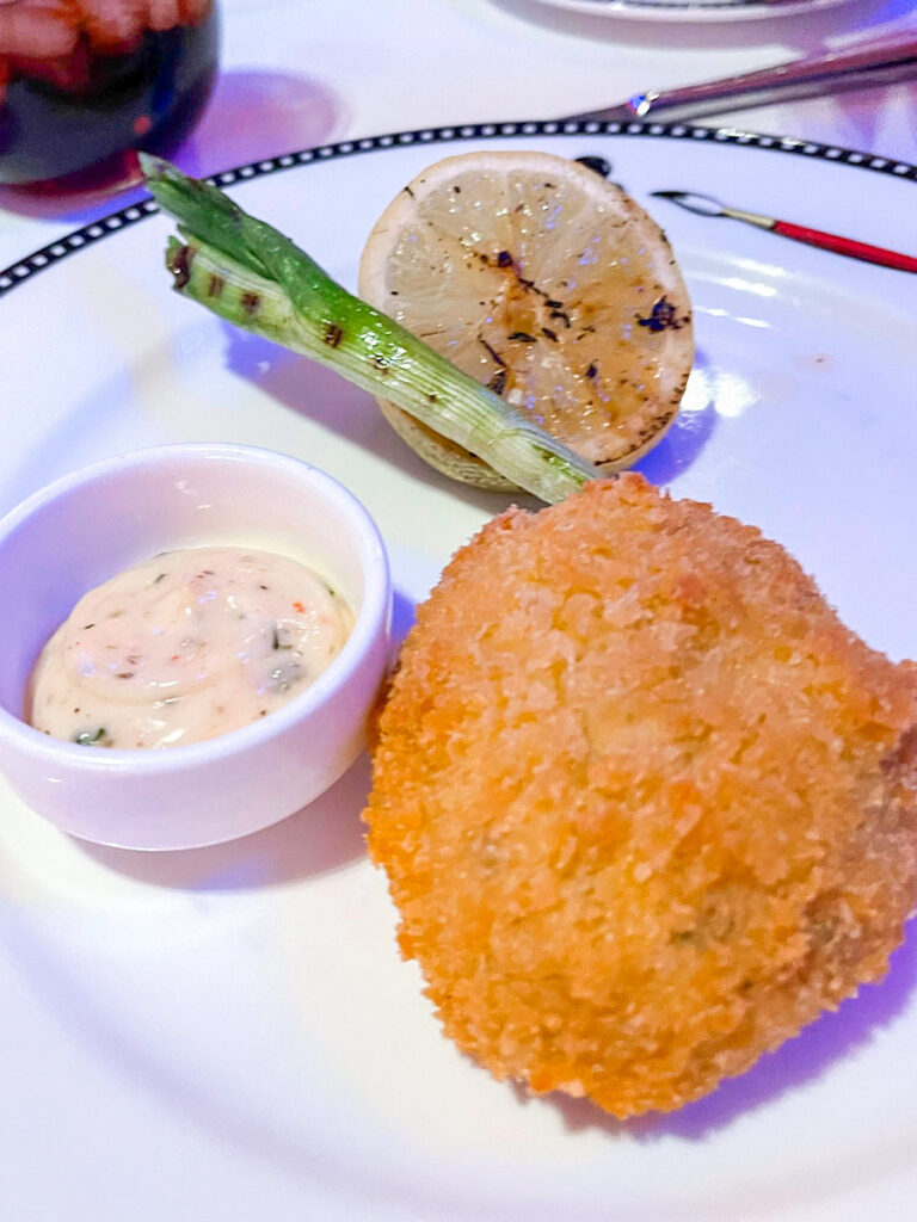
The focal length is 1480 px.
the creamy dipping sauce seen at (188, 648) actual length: 0.046 meters
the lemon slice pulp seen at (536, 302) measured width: 0.057 meters
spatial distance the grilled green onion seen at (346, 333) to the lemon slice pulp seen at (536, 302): 0.034 meters
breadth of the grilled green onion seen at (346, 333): 0.012 meters
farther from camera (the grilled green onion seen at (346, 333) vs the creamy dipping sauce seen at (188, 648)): the grilled green onion
